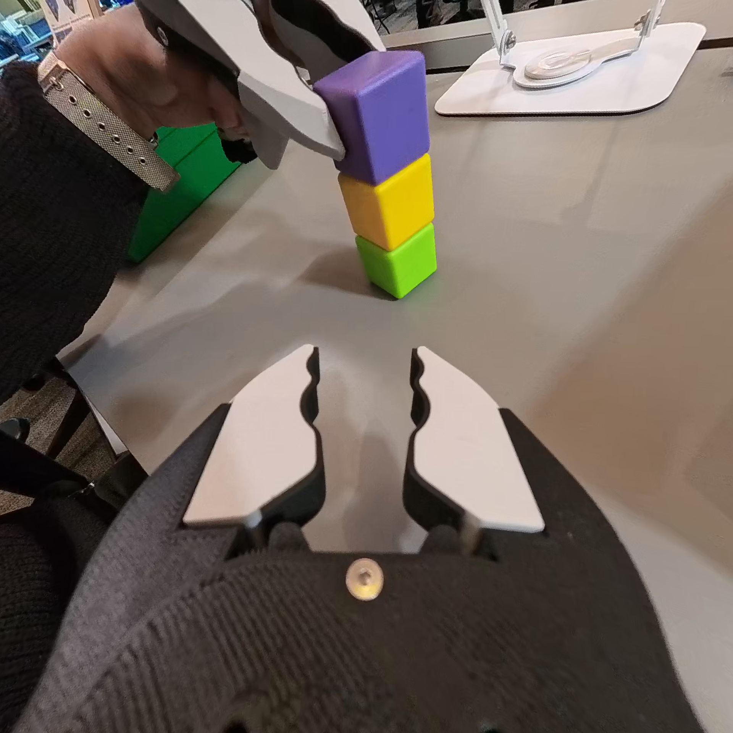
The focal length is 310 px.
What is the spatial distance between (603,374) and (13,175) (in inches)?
14.90

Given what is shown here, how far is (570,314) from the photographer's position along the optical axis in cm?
19.2

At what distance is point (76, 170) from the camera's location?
0.712 feet

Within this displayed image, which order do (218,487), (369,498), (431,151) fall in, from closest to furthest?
(218,487), (369,498), (431,151)

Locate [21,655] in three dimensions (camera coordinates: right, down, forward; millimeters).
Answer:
(-169, 141, 150)

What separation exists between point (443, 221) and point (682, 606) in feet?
0.891

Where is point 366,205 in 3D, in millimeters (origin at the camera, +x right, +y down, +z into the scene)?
(0, -94, 180)

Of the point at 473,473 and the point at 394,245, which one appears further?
the point at 394,245

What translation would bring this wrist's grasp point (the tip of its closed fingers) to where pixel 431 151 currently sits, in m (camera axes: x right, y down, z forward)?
(0.071, -0.226, 0.187)

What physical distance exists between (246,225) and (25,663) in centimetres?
37.4

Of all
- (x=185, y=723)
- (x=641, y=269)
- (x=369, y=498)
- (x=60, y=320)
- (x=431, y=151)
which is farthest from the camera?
(x=431, y=151)

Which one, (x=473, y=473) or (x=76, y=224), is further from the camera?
(x=76, y=224)

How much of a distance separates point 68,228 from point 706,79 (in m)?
0.539

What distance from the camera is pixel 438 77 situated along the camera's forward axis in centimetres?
42.1

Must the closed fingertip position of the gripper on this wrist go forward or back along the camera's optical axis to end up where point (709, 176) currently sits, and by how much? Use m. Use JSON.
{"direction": "forward", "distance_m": 0.070}

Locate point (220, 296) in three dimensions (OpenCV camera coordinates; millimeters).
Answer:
(-144, -68, 302)

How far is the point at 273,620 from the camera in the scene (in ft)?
0.149

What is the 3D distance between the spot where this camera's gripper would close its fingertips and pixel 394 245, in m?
0.087

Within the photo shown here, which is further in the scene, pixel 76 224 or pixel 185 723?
pixel 76 224

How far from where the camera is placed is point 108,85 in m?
0.202

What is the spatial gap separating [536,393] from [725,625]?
106 mm

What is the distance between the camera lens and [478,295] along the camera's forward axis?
21.9cm

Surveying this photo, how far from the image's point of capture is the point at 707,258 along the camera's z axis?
7.31 inches

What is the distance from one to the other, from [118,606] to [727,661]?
0.189m

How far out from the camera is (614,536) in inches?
2.41

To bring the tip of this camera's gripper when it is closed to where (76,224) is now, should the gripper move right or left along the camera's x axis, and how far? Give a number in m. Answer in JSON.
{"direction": "left", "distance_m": 0.215}

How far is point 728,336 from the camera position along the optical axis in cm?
16.1
